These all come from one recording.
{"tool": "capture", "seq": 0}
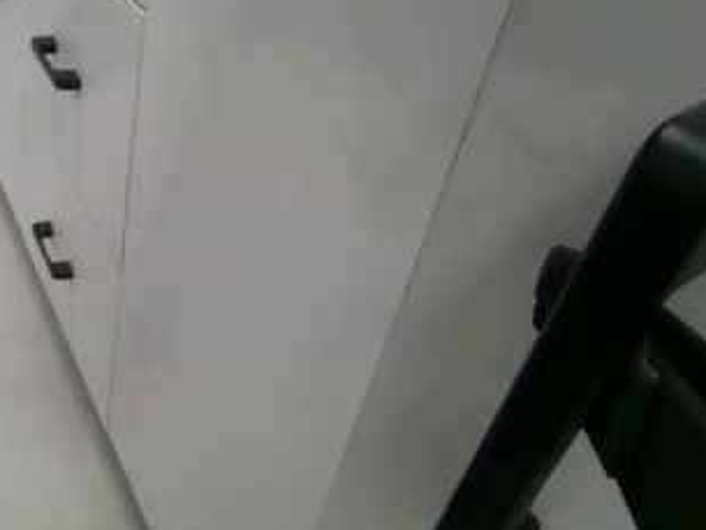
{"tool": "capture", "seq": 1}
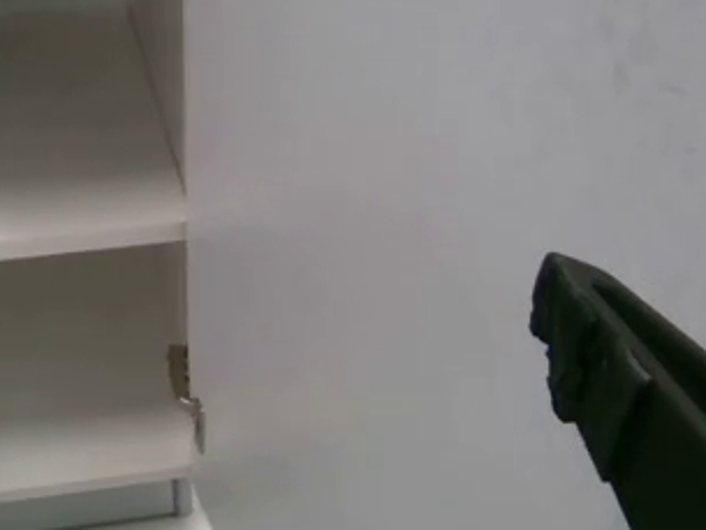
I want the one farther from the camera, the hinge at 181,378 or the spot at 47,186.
The hinge at 181,378.

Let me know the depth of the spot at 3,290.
811 mm.

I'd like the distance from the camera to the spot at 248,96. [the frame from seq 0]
428 mm.

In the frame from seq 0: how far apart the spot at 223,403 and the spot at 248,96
201 mm.

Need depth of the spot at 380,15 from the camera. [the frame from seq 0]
318 mm.

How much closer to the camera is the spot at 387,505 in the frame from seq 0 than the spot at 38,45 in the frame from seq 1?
426 mm.

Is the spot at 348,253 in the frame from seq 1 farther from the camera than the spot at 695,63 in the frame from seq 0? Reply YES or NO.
YES.

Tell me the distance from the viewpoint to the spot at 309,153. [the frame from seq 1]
340 mm.

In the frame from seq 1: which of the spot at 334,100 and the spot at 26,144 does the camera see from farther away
The spot at 26,144.

